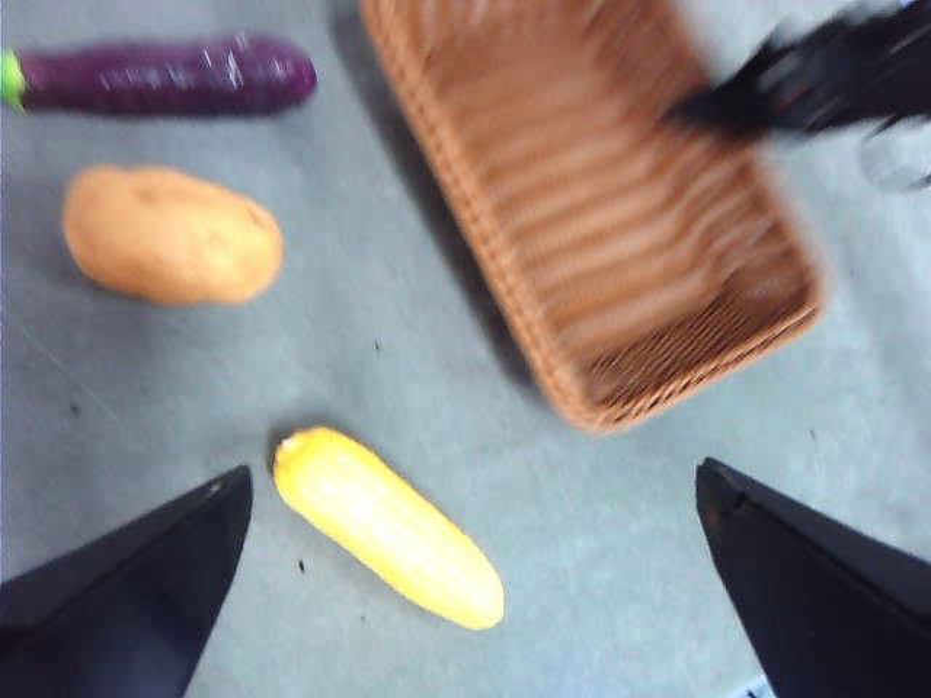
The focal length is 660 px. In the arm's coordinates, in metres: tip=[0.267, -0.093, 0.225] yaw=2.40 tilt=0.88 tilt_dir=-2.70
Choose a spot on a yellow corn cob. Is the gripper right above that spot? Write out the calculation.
Yellow corn cob: at (386, 528)
Going straight down, the gripper lands at: (288, 585)
Error right in the image ≈ 0.035 m
Error up in the image ≈ 0.021 m
Image right, in the arm's axes = (cos(yaw), sin(yaw)) = (cos(2.40), sin(2.40)) = (-0.737, 0.675)
Image up, in the arm's axes = (-sin(yaw), cos(yaw)) = (-0.675, -0.737)
Move = error right · image right + error up · image up = 0.035 · (-0.737, 0.675) + 0.021 · (-0.675, -0.737) = (-0.040, 0.008) m
New position = tip + move = (0.267, -0.093) + (-0.040, 0.008) = (0.227, -0.085) m
Length of the move = √((-0.040)² + 0.008²) = 0.041 m
Lined up (within 0.02 m)? 0.041 ≥ 0.02, so no
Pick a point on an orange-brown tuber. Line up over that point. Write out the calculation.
Orange-brown tuber: at (172, 234)
Going straight down, the gripper lands at: (288, 585)
Error right in the image ≈ -0.075 m
Error up in the image ≈ 0.137 m
Image right, in the arm's axes = (cos(yaw), sin(yaw)) = (cos(2.40), sin(2.40)) = (-0.737, 0.675)
Image up, in the arm's axes = (-sin(yaw), cos(yaw)) = (-0.675, -0.737)
Move = error right · image right + error up · image up = -0.075 · (-0.737, 0.675) + 0.137 · (-0.675, -0.737) = (-0.037, -0.152) m
New position = tip + move = (0.267, -0.093) + (-0.037, -0.152) = (0.230, -0.245) m
Length of the move = √((-0.037)² + (-0.152)²) = 0.156 m
Already lined up (within 0.02 m)? 0.156 ≥ 0.02, so no
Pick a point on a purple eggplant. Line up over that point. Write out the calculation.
Purple eggplant: at (168, 76)
Going straight down, the gripper lands at: (288, 585)
Error right in the image ≈ -0.095 m
Error up in the image ≈ 0.240 m
Image right, in the arm's axes = (cos(yaw), sin(yaw)) = (cos(2.40), sin(2.40)) = (-0.737, 0.675)
Image up, in the arm's axes = (-sin(yaw), cos(yaw)) = (-0.675, -0.737)
Move = error right · image right + error up · image up = -0.095 · (-0.737, 0.675) + 0.240 · (-0.675, -0.737) = (-0.092, -0.241) m
New position = tip + move = (0.267, -0.093) + (-0.092, -0.241) = (0.175, -0.334) m
Length of the move = √((-0.092)² + (-0.241)²) = 0.258 m
Already lined up (within 0.02 m)? 0.258 ≥ 0.02, so no
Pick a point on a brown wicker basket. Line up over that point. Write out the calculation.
Brown wicker basket: at (611, 218)
Going straight down, the gripper lands at: (288, 585)
Error right in the image ≈ 0.194 m
Error up in the image ≈ 0.251 m
Image right, in the arm's axes = (cos(yaw), sin(yaw)) = (cos(2.40), sin(2.40)) = (-0.737, 0.675)
Image up, in the arm's axes = (-sin(yaw), cos(yaw)) = (-0.675, -0.737)
Move = error right · image right + error up · image up = 0.194 · (-0.737, 0.675) + 0.251 · (-0.675, -0.737) = (-0.312, -0.054) m
New position = tip + move = (0.267, -0.093) + (-0.312, -0.054) = (-0.045, -0.147) m
Length of the move = √((-0.312)² + (-0.054)²) = 0.317 m
Already lined up (within 0.02 m)? 0.317 ≥ 0.02, so no
